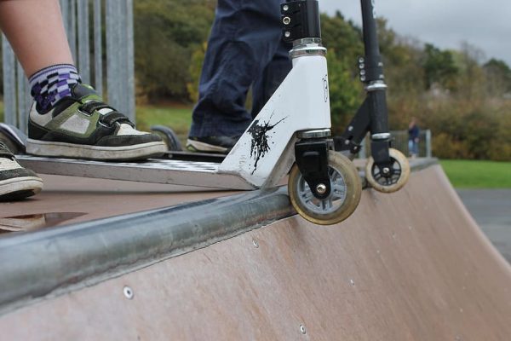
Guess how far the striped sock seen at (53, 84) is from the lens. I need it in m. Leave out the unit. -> 1.52
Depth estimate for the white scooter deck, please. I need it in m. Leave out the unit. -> 1.46
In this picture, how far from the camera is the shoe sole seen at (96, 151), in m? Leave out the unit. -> 1.49
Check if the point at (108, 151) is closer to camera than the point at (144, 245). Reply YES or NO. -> NO
